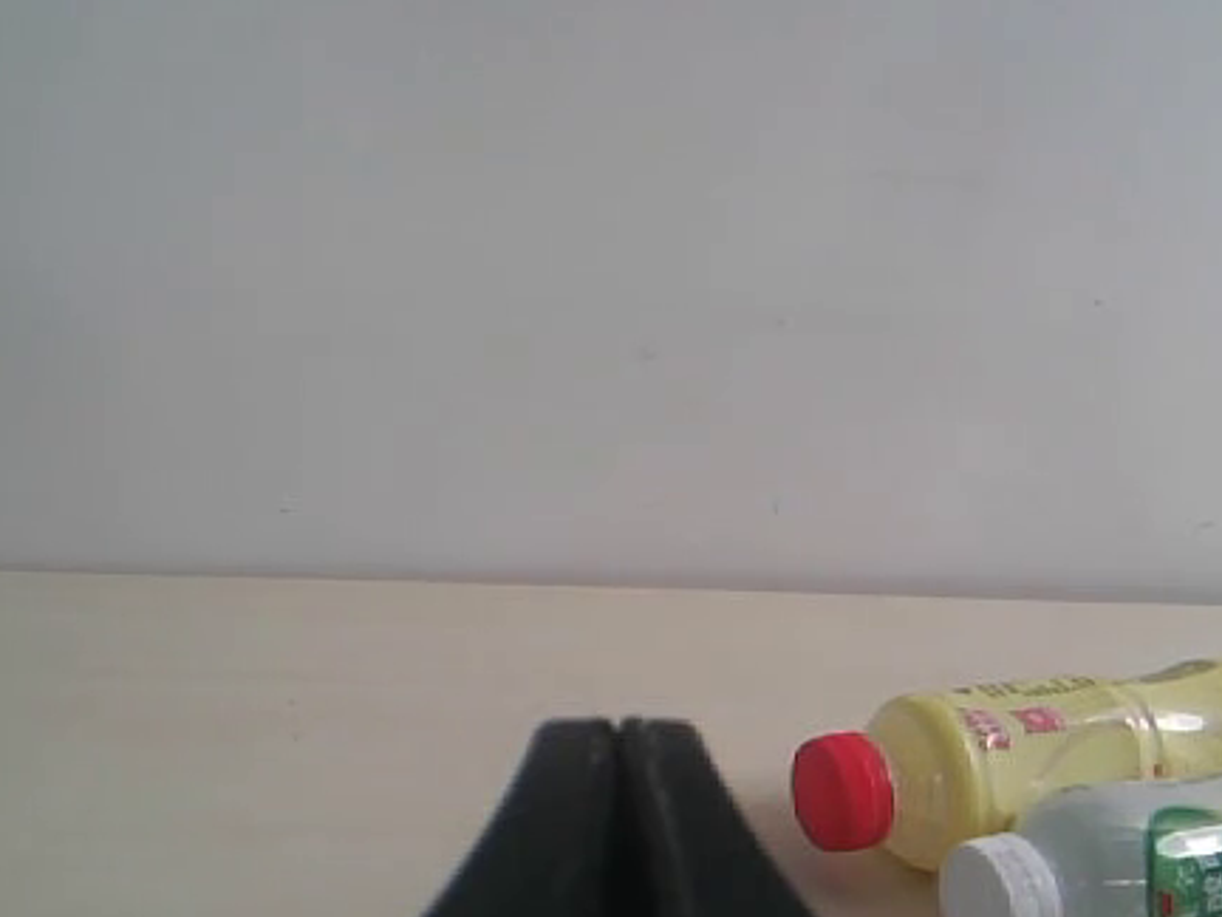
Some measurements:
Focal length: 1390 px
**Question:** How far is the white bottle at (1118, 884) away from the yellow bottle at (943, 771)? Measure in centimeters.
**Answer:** ~7.1 cm

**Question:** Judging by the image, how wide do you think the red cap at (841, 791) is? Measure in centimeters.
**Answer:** ~3.8 cm

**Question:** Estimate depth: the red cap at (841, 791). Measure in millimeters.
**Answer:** ~491 mm

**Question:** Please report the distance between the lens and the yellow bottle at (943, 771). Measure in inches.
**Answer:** ~19.2 in

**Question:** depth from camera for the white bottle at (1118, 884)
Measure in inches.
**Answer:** ~17.2 in

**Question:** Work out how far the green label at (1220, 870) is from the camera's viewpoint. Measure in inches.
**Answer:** ~17.6 in

